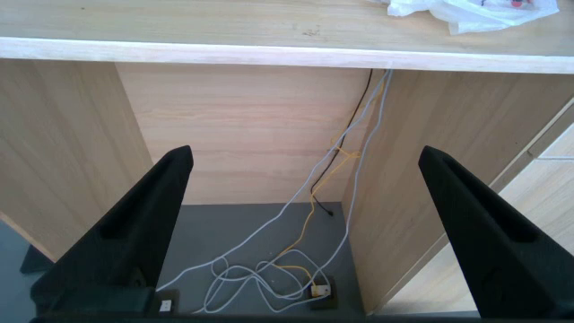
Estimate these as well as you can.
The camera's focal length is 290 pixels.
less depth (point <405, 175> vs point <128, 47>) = Point <128, 47>.
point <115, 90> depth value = 0.804 metres.
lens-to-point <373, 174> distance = 0.977 metres.
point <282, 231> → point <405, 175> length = 0.609 metres.
